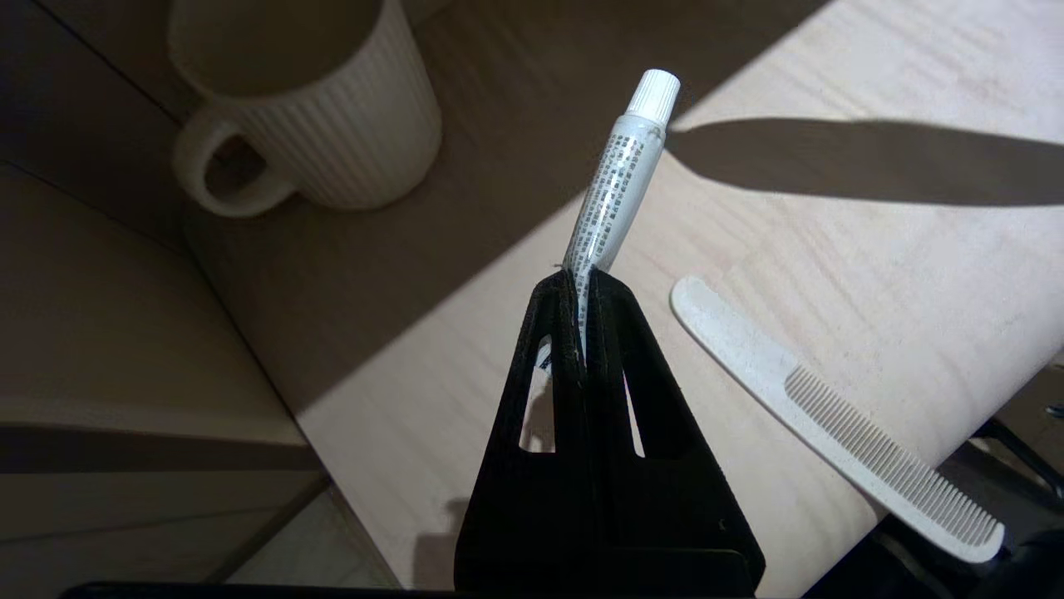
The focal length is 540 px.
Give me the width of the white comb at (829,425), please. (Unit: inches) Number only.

1.0

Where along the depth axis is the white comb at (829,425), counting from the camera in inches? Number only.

9.2

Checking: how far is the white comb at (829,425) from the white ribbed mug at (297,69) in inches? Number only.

11.7

